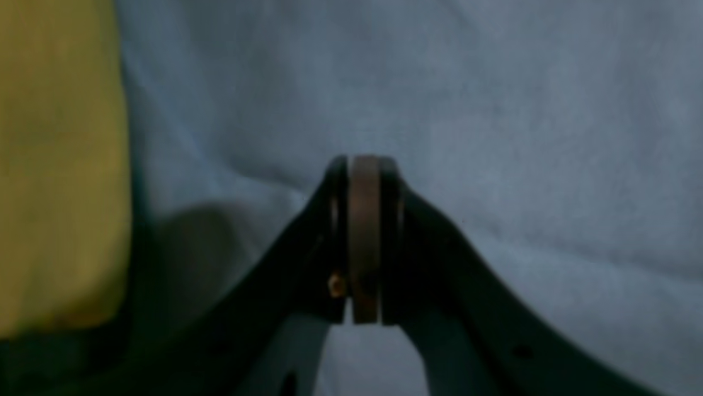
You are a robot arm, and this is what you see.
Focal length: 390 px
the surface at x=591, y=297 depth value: 17.2 centimeters
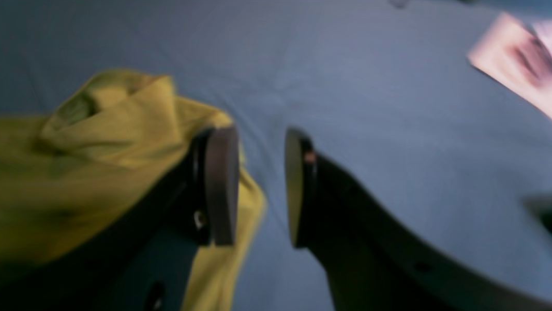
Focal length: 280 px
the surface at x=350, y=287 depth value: 7.5 centimeters
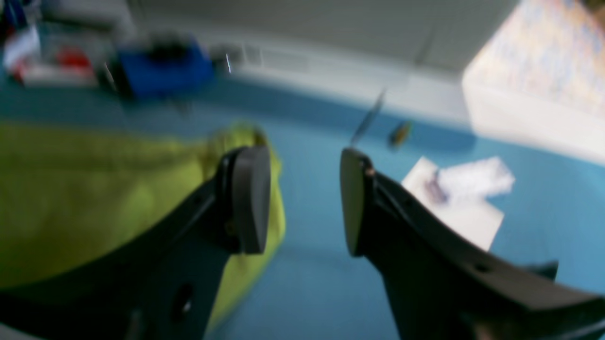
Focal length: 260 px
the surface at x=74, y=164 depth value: 32.5 centimeters
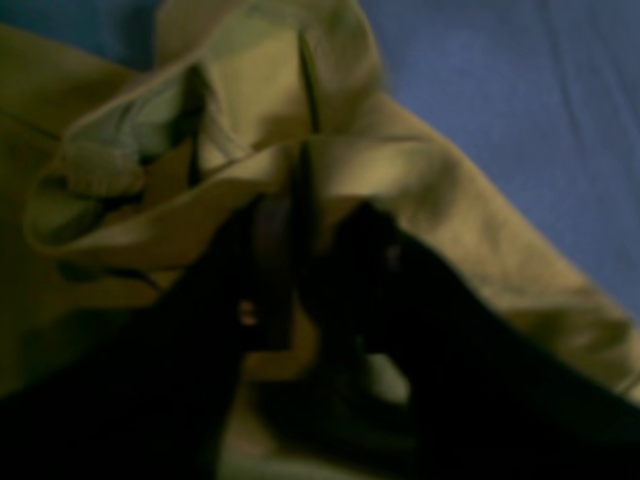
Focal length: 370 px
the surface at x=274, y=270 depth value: 8.6 centimeters
